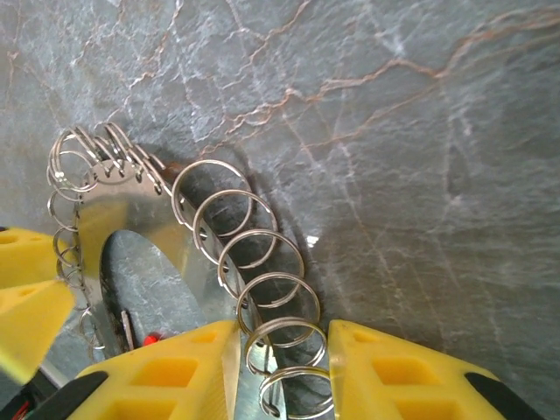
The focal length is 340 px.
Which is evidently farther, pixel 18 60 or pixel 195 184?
pixel 18 60

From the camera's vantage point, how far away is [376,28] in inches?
2.55

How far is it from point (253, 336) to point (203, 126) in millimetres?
65

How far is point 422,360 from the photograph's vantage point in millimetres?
68

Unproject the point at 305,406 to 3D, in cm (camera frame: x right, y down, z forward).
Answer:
(0.7, 6.5, 11.1)

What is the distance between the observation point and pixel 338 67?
72 millimetres

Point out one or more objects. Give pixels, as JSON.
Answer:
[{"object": "keyring", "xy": [95, 227]}]

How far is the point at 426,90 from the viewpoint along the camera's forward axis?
63 mm

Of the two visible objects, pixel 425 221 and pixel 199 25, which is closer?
pixel 425 221

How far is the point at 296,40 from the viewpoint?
0.076 metres

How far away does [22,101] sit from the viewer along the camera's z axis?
0.178 meters

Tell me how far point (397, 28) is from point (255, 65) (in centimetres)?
3.5

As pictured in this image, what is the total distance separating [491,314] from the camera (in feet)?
0.219

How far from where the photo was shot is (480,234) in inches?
2.51

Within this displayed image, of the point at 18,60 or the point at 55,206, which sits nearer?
the point at 18,60

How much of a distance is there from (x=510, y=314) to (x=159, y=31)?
0.114 meters

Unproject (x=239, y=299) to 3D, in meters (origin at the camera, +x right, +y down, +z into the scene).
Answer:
(-0.013, 0.028, 0.103)
